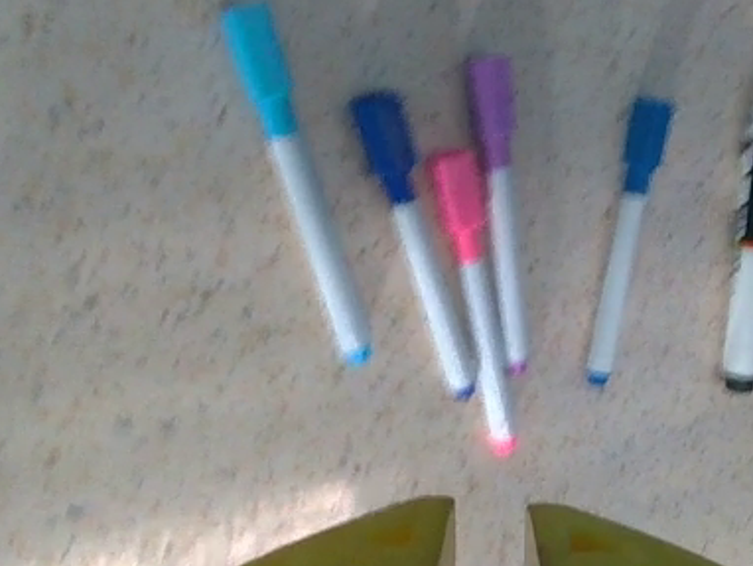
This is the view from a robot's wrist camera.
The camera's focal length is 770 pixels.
Q: which one closer to camera, the light blue cap @ 255,52 or the pink cap @ 452,170?
A: the light blue cap
Q: Tell me if the pink cap @ 452,170 would slide into a 3 centimeters opening without touching the sides.
A: yep
